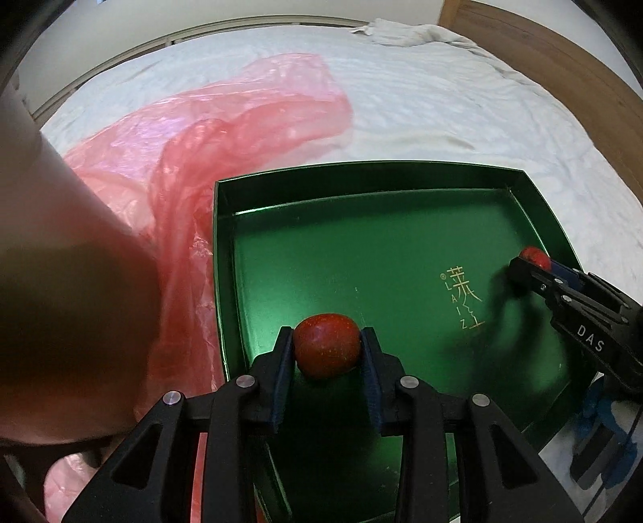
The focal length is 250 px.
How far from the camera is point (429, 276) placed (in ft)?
0.481

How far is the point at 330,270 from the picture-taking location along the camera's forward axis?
0.142 metres

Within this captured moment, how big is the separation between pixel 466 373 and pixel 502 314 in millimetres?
56

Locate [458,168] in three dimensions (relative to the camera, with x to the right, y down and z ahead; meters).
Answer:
(0.114, -0.086, 0.172)

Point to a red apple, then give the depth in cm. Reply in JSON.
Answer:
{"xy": [328, 346], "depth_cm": 10.0}

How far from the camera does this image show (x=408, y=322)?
5.19 inches

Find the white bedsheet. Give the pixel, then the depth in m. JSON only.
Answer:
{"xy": [442, 101], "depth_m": 0.293}

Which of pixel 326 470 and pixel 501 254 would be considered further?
pixel 501 254

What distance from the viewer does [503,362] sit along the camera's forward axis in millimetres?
124

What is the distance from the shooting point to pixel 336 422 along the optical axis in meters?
0.106

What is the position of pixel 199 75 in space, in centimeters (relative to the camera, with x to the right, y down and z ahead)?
(-20.8, -33.0, 27.8)

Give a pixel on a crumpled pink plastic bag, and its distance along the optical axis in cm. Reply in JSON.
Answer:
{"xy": [209, 133], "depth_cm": 12.4}

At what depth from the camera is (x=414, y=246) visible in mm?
156

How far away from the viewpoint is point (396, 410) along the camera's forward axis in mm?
67

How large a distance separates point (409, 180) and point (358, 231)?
63mm

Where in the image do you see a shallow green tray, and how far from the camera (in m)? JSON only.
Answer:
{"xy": [362, 177], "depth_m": 0.160}

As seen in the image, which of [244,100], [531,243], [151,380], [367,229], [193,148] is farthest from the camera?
[244,100]

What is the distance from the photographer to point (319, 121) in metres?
0.175

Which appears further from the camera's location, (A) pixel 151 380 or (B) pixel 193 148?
(B) pixel 193 148

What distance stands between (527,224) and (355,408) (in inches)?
9.62
